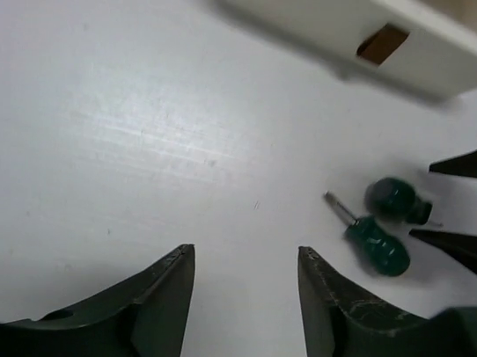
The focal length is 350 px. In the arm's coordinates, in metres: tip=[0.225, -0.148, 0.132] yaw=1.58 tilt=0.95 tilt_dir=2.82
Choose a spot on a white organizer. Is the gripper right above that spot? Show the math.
White organizer: pixel (464, 44)
Going straight down, the gripper lands at: (184, 235)
Gap right in the image ~ 0.189 m
Gap up in the image ~ 0.143 m
Image right, in the arm's axes = (cos(yaw), sin(yaw)) = (cos(1.58), sin(1.58)) = (-0.009, 1.000)
Image up, in the arm's axes = (-sin(yaw), cos(yaw)) = (-1.000, -0.009)
Move = gap right * image right + gap up * image up = 0.189 * (-0.009, 1.000) + 0.143 * (-1.000, -0.009) = (-0.145, 0.188) m
New position = tip + move = (0.225, -0.148) + (-0.145, 0.188) = (0.080, 0.040) m
Length of the move = sqrt((-0.145)**2 + 0.188**2) = 0.237 m
Lined up (within 0.02 m)? 0.237 >= 0.02, so no
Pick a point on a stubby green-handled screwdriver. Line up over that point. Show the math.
Stubby green-handled screwdriver: pixel (382, 248)
Going straight down, the gripper lands at: (184, 235)
Gap right in the image ~ 0.163 m
Gap up in the image ~ -0.013 m
Image right, in the arm's axes = (cos(yaw), sin(yaw)) = (cos(1.58), sin(1.58)) = (-0.009, 1.000)
Image up, in the arm's axes = (-sin(yaw), cos(yaw)) = (-1.000, -0.009)
Move = gap right * image right + gap up * image up = 0.163 * (-0.009, 1.000) + (-0.013) * (-1.000, -0.009) = (0.012, 0.163) m
New position = tip + move = (0.225, -0.148) + (0.012, 0.163) = (0.237, 0.015) m
Length of the move = sqrt(0.012**2 + 0.163**2) = 0.163 m
Lined up already (within 0.02 m)? 0.163 >= 0.02, so no
